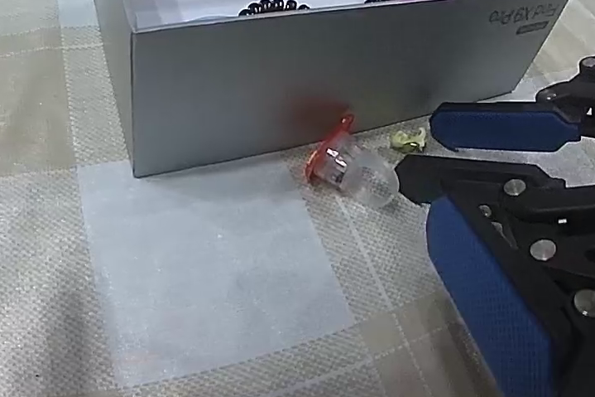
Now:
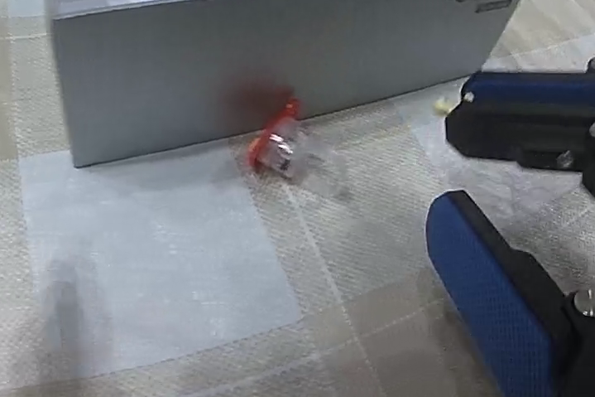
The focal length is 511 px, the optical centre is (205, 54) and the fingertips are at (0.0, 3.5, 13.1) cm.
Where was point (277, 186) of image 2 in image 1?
[330, 198]
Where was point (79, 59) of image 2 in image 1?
[146, 72]
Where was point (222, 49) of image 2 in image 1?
[281, 65]
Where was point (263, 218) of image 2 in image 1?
[318, 229]
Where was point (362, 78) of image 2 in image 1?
[412, 95]
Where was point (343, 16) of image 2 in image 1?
[394, 37]
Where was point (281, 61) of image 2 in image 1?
[336, 78]
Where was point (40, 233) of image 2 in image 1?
[99, 241]
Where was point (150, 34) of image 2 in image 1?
[215, 50]
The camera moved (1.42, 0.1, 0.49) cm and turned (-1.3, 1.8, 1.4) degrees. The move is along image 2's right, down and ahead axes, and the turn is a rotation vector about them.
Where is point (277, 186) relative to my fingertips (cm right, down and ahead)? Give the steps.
Same point in image 1: (330, 198)
Lens distortion: too large to triangulate
Depth by eye ≈ 16.3 cm
Right of the camera = (x − centre x) × depth / focal length = (277 − 205) × 16.3 / 511 = 2.3 cm
Down from the camera = (y − centre y) × depth / focal length = (186 − 54) × 16.3 / 511 = 4.2 cm
From the fingertips = (right, down, depth) − fingertips = (2.3, 4.2, 16.3) − (0.0, 3.5, 13.1) = (2.3, 0.7, 3.2) cm
If I closed now, would that point be between the fingertips? no
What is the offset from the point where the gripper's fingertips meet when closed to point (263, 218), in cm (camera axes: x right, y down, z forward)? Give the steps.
Same point in image 1: (318, 229)
Lens distortion: too large to triangulate
Depth by eye ≈ 15.4 cm
Right of the camera ≈ 1.8 cm
Down from the camera ≈ 5.1 cm
From the fingertips = (right, down, depth) − fingertips = (1.8, 5.1, 15.4) − (0.0, 3.5, 13.1) = (1.8, 1.6, 2.3) cm
If I closed now, would that point be between the fingertips? no
